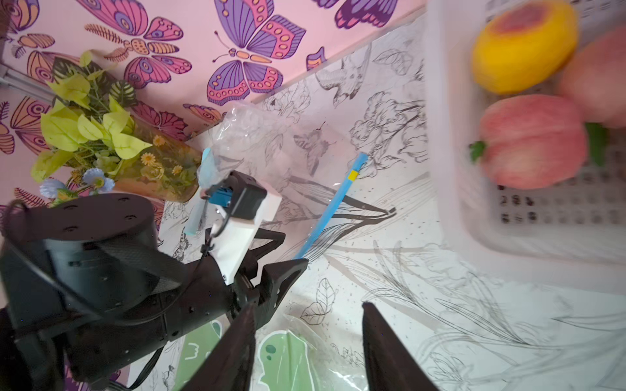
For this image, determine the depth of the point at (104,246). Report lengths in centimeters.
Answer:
~12.6 cm
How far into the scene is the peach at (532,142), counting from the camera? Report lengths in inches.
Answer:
~6.6 in
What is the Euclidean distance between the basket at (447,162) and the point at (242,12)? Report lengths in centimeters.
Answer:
~39.7 cm
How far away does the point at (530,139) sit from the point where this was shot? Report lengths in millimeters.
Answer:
~169 mm
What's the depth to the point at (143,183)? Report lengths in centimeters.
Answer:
~48.9 cm
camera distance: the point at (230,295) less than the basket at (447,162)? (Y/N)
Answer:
N
